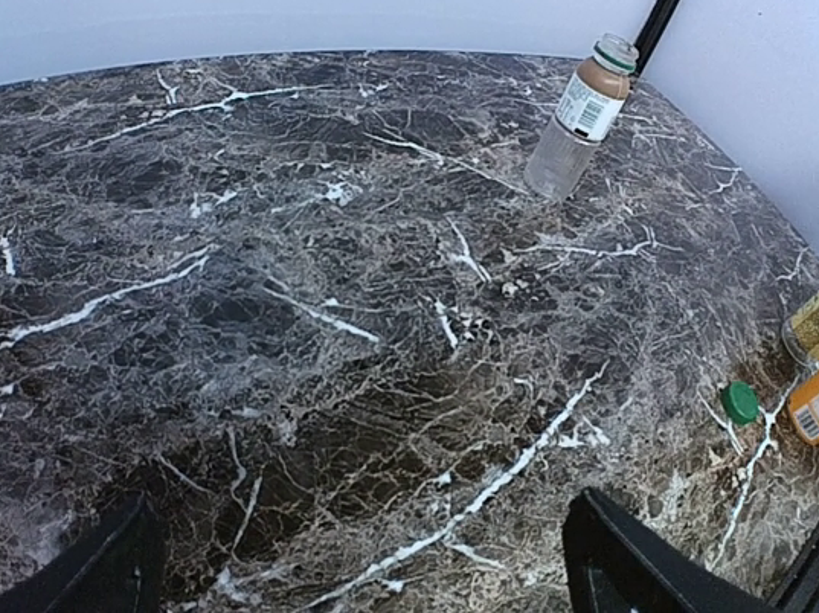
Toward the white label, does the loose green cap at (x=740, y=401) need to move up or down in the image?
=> up
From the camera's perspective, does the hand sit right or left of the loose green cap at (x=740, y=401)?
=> left
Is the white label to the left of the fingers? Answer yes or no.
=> No.
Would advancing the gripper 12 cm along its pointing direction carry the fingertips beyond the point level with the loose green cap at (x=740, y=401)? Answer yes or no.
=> No.
